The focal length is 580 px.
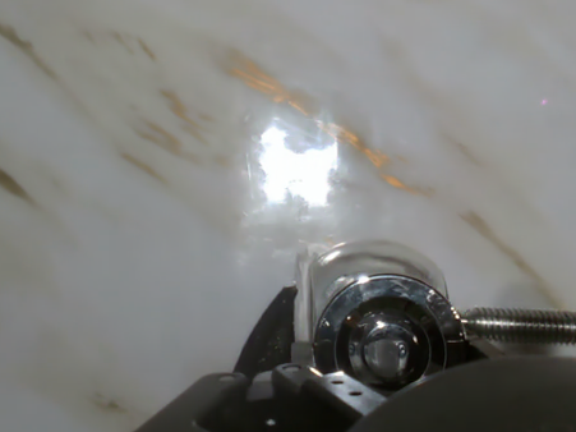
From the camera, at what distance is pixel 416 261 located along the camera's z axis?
0.30 metres

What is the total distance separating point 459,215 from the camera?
30.1cm

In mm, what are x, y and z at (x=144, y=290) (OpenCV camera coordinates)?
(-75, 39, 303)

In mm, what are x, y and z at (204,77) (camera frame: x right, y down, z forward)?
(-45, -74, 310)

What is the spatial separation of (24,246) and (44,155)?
49 mm

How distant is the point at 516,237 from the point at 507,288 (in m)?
0.03

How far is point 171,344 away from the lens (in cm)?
30.1

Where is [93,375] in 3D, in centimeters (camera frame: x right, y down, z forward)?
(-10.1, 8.3, 30.1)

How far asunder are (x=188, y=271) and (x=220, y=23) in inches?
5.27

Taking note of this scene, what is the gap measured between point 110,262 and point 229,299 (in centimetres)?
6.6

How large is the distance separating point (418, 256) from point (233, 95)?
5.11 inches

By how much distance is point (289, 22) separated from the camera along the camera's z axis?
311mm

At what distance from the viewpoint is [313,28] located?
310 mm

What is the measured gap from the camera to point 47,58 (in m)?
0.31

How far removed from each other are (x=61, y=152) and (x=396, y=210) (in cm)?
18.0

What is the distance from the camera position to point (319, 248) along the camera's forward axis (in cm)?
30.2

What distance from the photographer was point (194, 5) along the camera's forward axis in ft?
1.03

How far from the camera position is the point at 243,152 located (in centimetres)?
30.7
